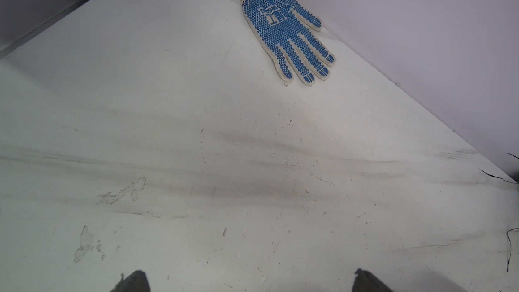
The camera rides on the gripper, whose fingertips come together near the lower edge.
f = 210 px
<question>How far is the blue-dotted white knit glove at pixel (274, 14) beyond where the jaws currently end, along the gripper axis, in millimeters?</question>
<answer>~364 millimeters</answer>
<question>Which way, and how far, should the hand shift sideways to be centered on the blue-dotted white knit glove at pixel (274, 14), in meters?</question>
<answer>0.035 meters to the right</answer>
